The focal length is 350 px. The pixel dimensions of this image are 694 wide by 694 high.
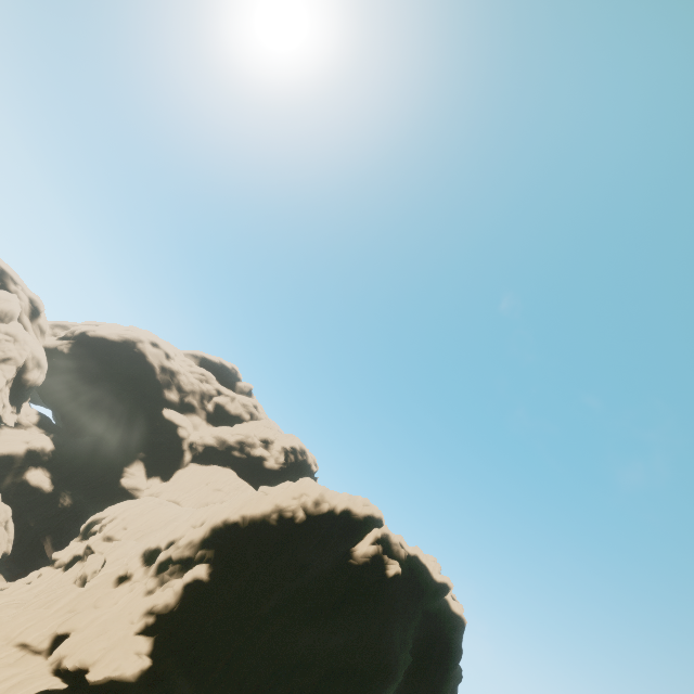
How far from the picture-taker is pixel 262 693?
88.1ft

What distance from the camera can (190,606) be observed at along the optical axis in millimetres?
25359

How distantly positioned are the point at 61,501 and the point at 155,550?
68.7 meters

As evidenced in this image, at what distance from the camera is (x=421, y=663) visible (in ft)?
114

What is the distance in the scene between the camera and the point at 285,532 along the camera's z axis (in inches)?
1156

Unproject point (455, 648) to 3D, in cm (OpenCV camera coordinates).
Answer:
(1167, 3234, 3716)

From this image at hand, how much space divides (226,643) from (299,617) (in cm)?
576

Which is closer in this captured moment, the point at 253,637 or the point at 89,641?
the point at 89,641

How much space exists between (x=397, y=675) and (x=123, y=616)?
22254mm

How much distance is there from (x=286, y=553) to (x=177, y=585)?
8341mm

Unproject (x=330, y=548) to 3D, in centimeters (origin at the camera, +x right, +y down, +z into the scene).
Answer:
(-149, 1780, 3070)

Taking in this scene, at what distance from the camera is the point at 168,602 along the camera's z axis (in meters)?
25.4

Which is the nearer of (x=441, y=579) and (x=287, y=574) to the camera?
(x=287, y=574)

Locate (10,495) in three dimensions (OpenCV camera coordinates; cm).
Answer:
(-7071, 3109, 7288)

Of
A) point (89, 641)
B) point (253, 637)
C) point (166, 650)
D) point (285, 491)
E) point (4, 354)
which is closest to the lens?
point (89, 641)

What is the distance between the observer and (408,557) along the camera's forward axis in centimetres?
3309

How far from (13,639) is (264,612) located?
1632 cm

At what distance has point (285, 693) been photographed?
26734 mm

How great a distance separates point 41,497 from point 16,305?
42742 mm

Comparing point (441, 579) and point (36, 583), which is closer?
point (441, 579)

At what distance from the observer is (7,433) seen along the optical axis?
78750 mm

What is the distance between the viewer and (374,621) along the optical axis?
27922mm

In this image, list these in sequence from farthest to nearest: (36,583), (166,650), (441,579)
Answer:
1. (36,583)
2. (441,579)
3. (166,650)
